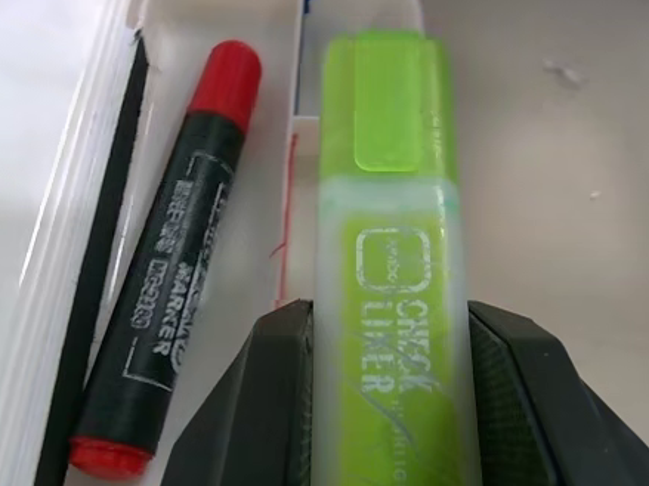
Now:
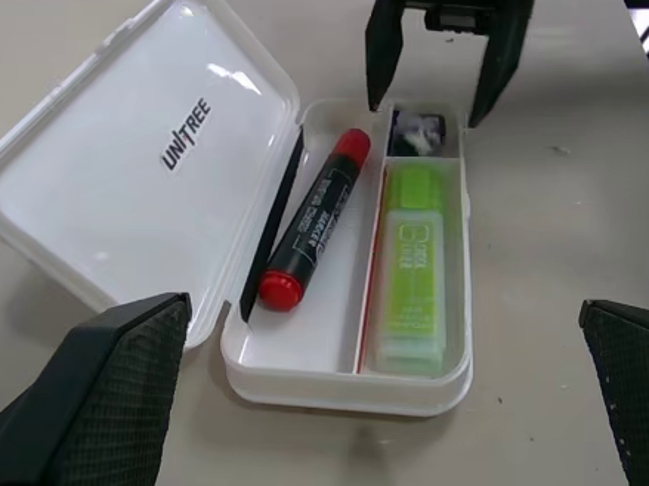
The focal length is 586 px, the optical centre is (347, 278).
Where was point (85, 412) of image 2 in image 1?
on the gripper
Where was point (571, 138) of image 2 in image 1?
[581, 49]
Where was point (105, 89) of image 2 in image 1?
out of view
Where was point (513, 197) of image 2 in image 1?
[495, 181]
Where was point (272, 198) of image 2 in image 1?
[88, 221]
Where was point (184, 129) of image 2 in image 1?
out of view
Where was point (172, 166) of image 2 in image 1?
out of view
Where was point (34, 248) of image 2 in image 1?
out of view
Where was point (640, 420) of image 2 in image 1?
on the gripper
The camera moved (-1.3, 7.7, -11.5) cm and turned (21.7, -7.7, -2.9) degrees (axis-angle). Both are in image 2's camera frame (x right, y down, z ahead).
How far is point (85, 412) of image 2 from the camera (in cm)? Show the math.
Match in image 1: it moves with the camera, so can't triangulate
Depth ≈ 6.4 cm
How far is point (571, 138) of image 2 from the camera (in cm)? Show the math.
Match in image 1: (581, 49)
Lens distortion: small
With the camera's turn undone = (581, 49) rotated by (-21.7, 7.7, 2.9) degrees = (664, 289)
Shift in y = 289 − 138 = 151 px
Pixels from centre = 289 − 278 = 11 px
Depth = (focal length × move down − pixels from centre × move ahead) / shift = (586 × 7.7 − 11 × (-11.5)) / 151 = (4512.2 − (-126.5)) / 151 = 4638.7 / 151 = 30.7 cm
